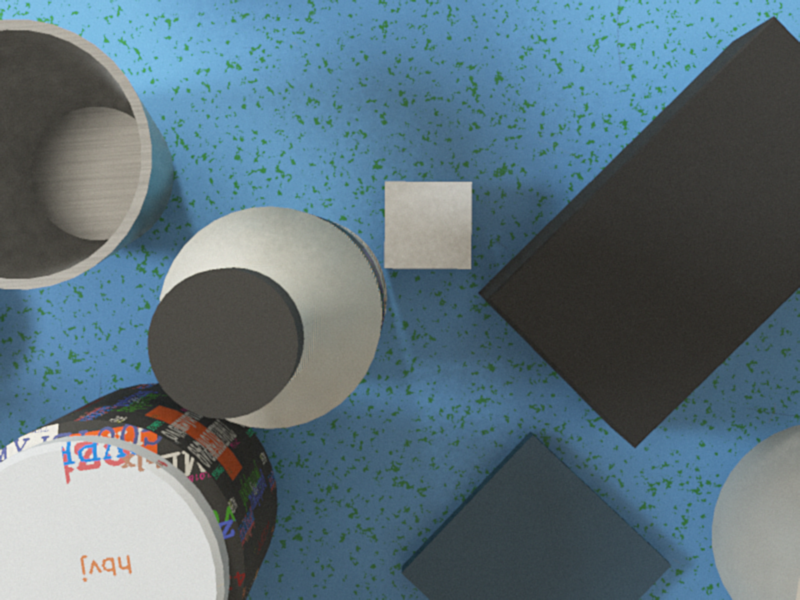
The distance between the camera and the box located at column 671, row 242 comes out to 43.6 centimeters.
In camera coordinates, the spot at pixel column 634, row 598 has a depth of 48.8 centimeters.
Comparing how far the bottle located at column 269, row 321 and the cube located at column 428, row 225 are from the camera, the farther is the cube.
